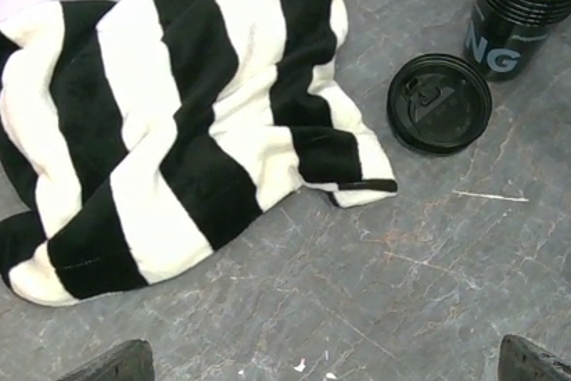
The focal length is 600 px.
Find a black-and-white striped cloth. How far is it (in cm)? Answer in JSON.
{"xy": [180, 114], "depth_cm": 47.0}
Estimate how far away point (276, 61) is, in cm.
50.7
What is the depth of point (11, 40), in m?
0.513
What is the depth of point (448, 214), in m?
0.532
